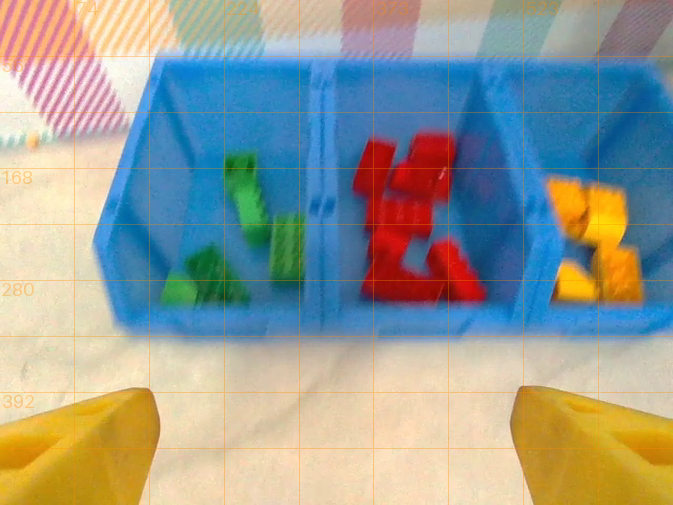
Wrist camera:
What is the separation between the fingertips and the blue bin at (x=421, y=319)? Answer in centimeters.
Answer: approx. 22.4 centimeters
